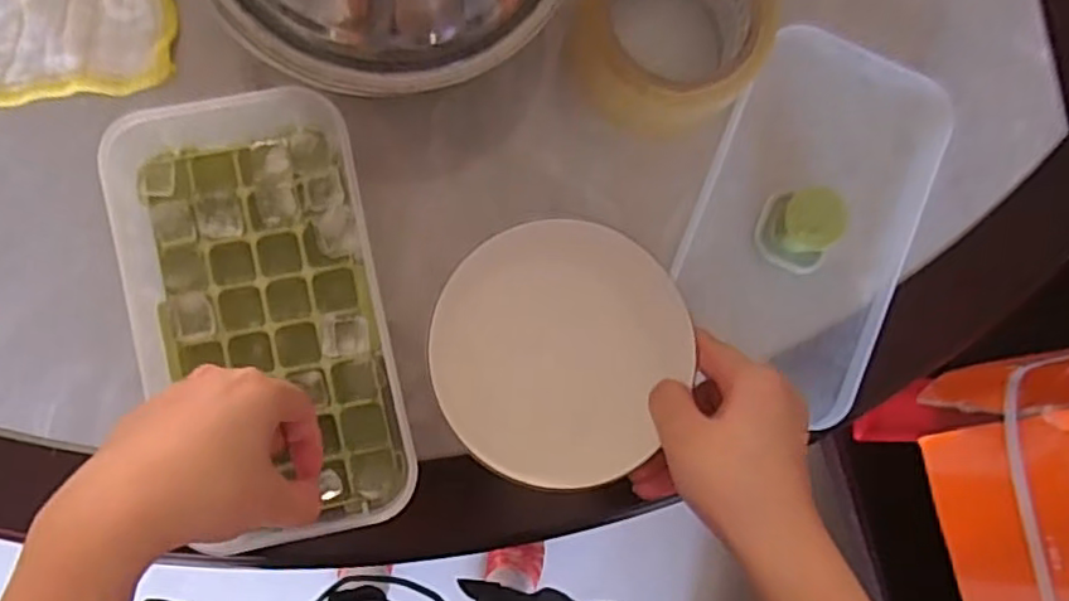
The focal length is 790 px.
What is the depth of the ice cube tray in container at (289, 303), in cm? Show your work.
Edges: (206, 100), (301, 541)
True size ≈ 22.9 cm
Size in the image = √((301 - 206)² + (541 - 100)²) = 451 px
Distance from the camera = focal length × true size / size in the image = 790 × 22.9 / 451 = 40.1 cm
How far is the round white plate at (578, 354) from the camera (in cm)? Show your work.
Edges: (561, 219), (561, 490)
True size ≈ 13.0 cm
Size in the image = 490 - 219 = 271 px
Distance from the camera = focal length × true size / size in the image = 790 × 13.0 / 271 = 37.9 cm
